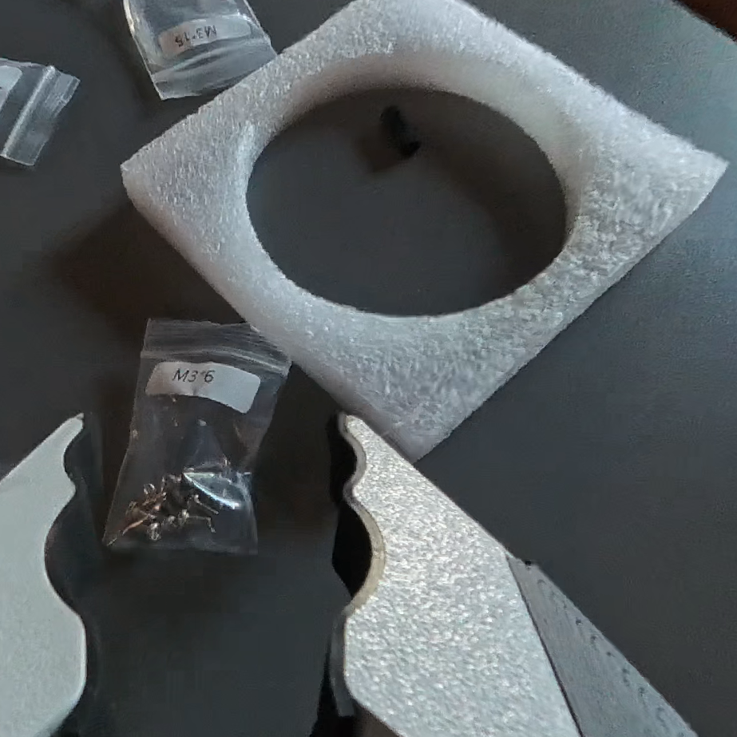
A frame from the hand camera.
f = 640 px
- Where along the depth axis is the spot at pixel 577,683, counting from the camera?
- 7.6cm
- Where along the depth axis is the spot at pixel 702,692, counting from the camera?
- 15.0cm
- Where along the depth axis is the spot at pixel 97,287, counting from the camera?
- 17.8cm
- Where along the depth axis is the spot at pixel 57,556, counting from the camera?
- 8.4cm
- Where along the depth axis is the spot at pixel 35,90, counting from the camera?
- 20.8cm
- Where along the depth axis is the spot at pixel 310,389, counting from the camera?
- 17.2cm
